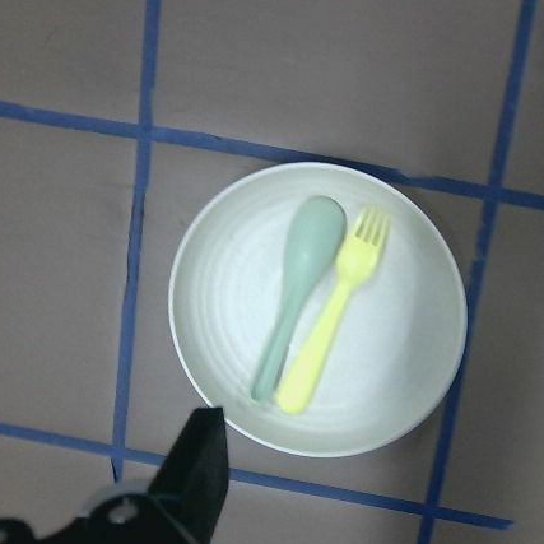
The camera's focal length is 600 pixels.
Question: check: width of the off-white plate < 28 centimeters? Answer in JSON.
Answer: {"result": true}

